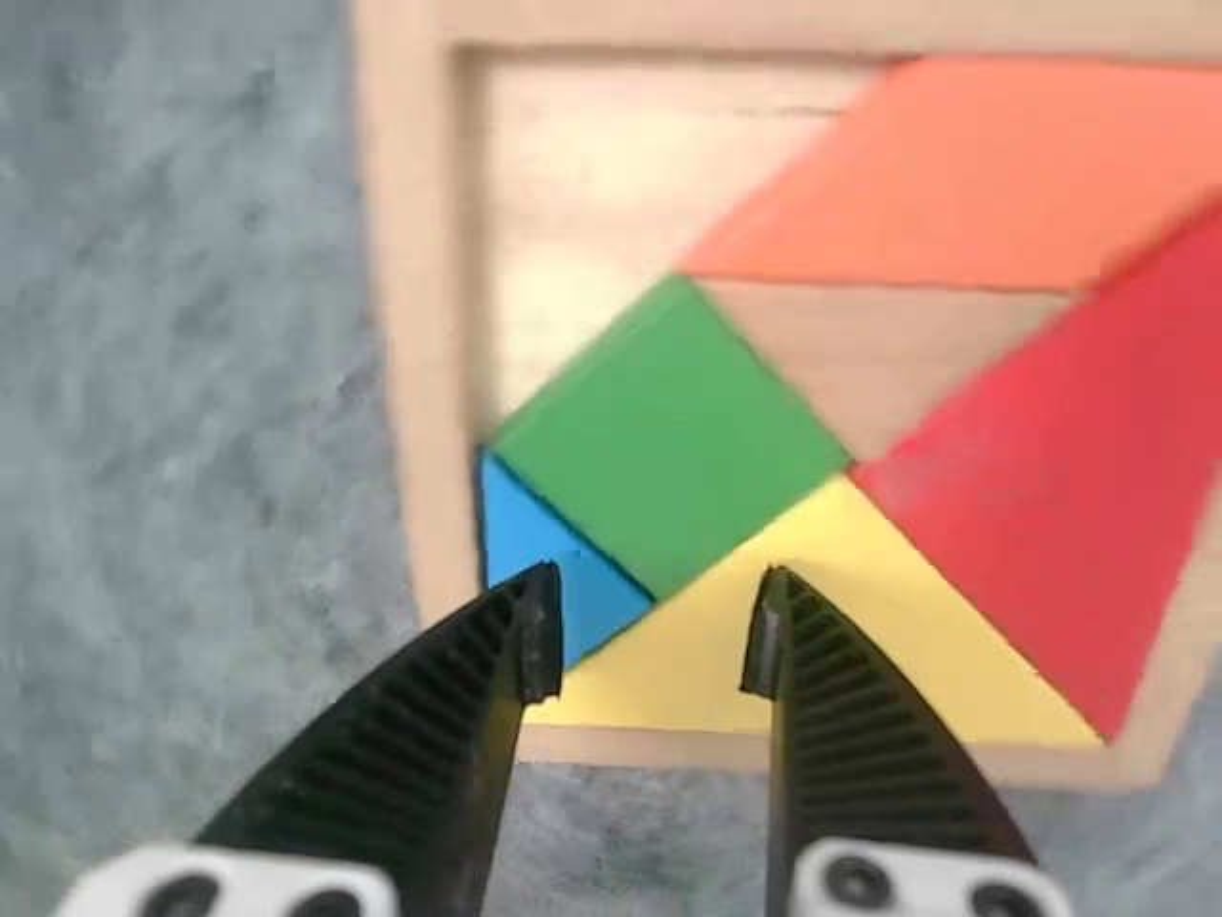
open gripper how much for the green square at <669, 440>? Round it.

about 4 cm

